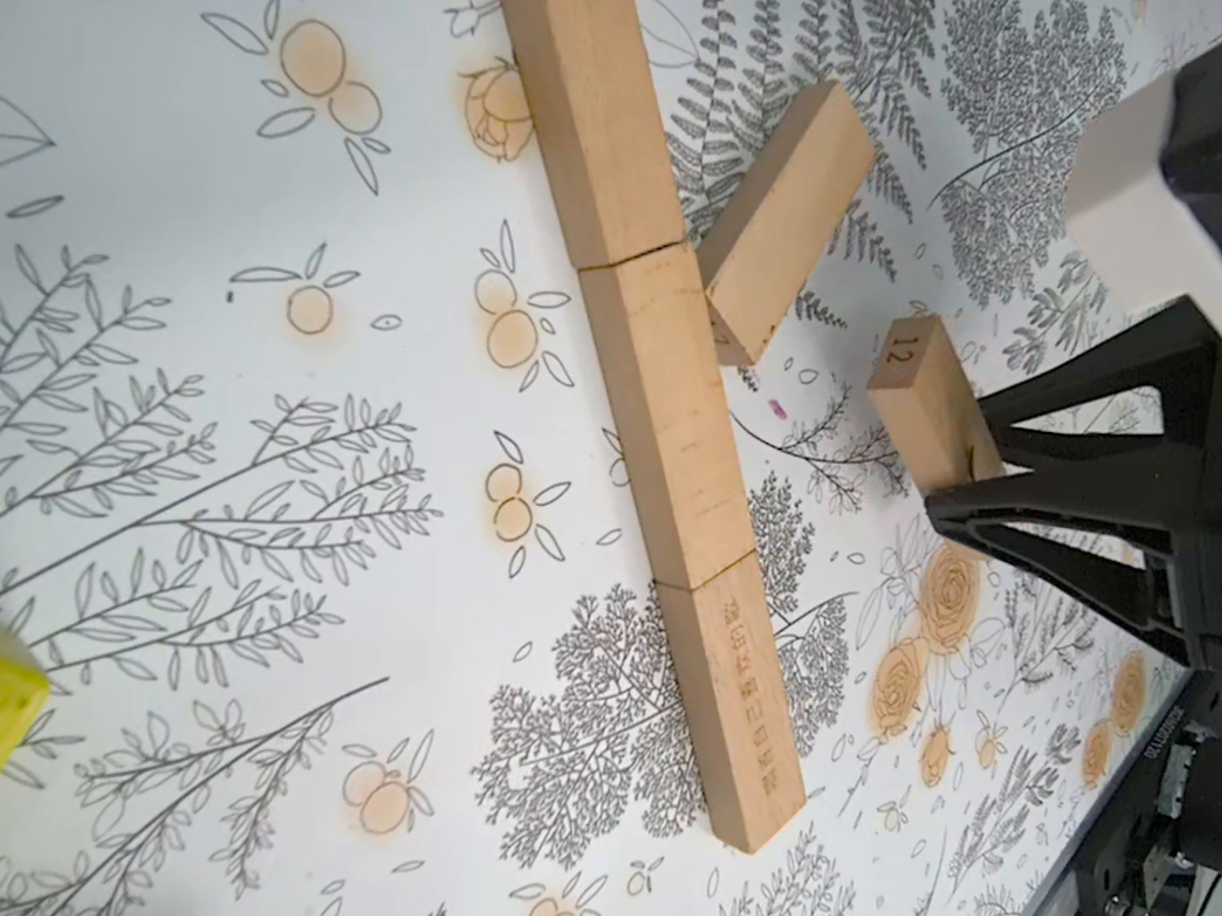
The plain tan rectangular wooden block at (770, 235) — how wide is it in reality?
29 mm
